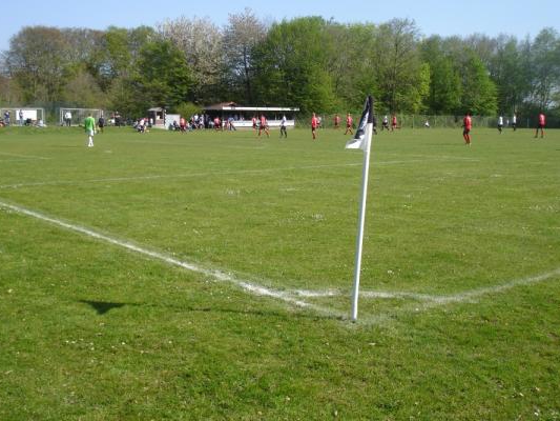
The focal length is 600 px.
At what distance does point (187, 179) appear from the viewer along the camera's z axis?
1684 cm

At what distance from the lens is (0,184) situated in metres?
15.4

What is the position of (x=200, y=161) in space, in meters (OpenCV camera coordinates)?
(-3.06, -1.87, 23.00)

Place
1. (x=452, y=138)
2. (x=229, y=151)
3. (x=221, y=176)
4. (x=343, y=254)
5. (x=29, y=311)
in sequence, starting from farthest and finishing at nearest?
(x=452, y=138), (x=229, y=151), (x=221, y=176), (x=343, y=254), (x=29, y=311)

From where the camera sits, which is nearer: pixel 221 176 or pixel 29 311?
pixel 29 311

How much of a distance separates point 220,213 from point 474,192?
661cm

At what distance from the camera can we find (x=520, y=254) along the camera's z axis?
822cm

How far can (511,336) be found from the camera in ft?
17.3

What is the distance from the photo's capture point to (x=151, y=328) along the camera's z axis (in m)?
5.33

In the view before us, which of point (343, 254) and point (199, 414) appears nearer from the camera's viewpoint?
point (199, 414)

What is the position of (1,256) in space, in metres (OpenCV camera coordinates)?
(-3.64, 0.60, 7.82)

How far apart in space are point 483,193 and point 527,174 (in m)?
5.35

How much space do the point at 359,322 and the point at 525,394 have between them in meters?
1.67

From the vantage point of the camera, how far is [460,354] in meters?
4.89

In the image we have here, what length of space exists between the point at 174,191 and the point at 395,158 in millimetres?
12877

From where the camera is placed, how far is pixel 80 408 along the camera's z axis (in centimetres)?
397

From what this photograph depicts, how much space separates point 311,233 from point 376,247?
131 cm

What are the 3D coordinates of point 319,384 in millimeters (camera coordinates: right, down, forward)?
(287, 1250, 4327)

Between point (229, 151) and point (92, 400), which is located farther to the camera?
point (229, 151)

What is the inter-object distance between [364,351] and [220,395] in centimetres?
134

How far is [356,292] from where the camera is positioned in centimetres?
561

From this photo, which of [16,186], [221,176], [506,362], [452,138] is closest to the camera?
[506,362]

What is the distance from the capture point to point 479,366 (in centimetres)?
465
